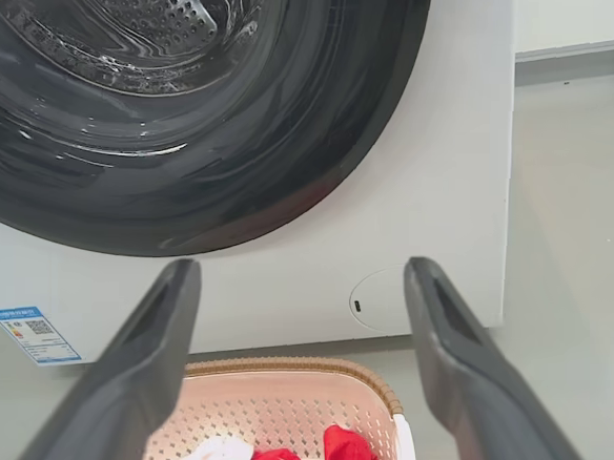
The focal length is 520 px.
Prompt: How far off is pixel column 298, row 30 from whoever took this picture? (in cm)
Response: Looks like 37.4 cm.

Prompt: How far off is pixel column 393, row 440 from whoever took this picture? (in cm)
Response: Looks like 40.3 cm.

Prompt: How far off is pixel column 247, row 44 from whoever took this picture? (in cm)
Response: Looks like 40.1 cm.

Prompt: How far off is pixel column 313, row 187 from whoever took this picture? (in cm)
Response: Looks like 41.7 cm.

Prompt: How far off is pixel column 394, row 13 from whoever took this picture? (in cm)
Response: Looks like 34.3 cm.

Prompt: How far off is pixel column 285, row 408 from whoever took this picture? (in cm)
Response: Looks like 47.8 cm.

